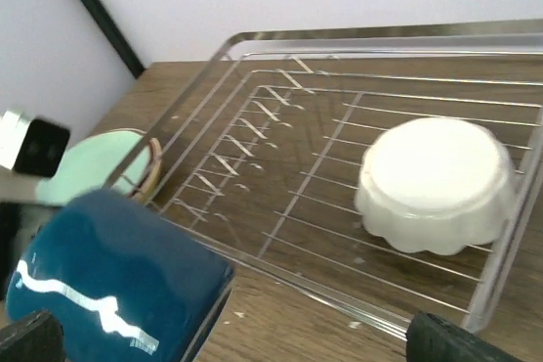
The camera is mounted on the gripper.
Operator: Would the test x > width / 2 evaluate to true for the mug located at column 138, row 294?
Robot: no
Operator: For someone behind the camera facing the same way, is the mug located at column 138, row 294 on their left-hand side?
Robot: yes
